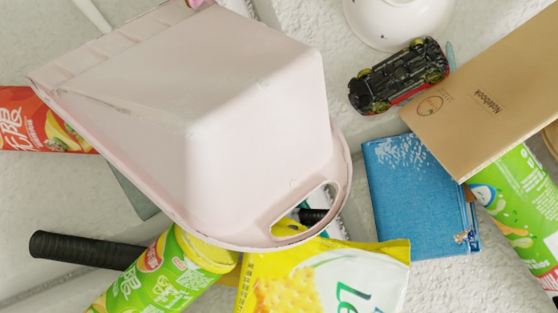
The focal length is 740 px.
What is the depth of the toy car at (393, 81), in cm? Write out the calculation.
Edge pixels: (350, 104), (444, 50)
Physical size ≈ 11.1 cm
Size in pixels = √((444 − 350)² + (104 − 50)²) = 108 px
Depth = focal length × physical size / size in pixels = 740 × 11.1 / 108 = 76.1 cm
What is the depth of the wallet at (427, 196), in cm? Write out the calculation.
Edge pixels: (409, 132), (432, 259)
Physical size ≈ 13.2 cm
Size in pixels = √((432 − 409)² + (259 − 132)²) = 129 px
Depth = focal length × physical size / size in pixels = 740 × 13.2 / 129 = 75.7 cm
